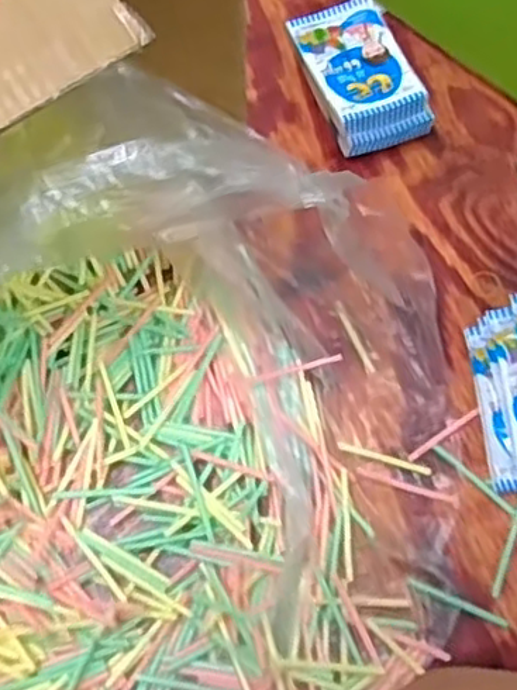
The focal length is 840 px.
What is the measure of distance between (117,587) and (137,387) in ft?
0.380

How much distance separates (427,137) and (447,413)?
209 mm

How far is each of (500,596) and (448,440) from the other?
0.297 ft

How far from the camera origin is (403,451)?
544 millimetres

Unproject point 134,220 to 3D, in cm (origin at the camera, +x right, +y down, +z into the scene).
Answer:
(-5.9, -6.0, 39.6)

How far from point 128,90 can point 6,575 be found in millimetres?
283

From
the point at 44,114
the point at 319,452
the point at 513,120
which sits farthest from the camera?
the point at 513,120

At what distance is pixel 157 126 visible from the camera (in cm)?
44.2

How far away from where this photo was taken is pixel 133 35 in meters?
0.365

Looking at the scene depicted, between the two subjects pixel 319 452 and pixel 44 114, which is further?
pixel 319 452

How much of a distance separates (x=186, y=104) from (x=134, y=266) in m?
0.126

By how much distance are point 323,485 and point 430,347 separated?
0.359 ft

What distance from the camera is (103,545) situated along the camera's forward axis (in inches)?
20.41

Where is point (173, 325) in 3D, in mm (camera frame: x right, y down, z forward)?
(-56, -15, 562)

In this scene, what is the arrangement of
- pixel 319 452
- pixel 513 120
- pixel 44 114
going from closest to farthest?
1. pixel 44 114
2. pixel 319 452
3. pixel 513 120

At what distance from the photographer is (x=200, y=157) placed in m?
0.411

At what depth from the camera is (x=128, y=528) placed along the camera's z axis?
0.531m

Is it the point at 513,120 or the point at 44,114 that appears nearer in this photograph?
the point at 44,114

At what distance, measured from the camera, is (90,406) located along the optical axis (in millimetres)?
548

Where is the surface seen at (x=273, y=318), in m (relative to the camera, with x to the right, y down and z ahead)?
(0.010, -0.019, 0.547)

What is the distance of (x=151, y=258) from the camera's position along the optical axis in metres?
0.572

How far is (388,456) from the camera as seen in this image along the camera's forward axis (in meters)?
0.540
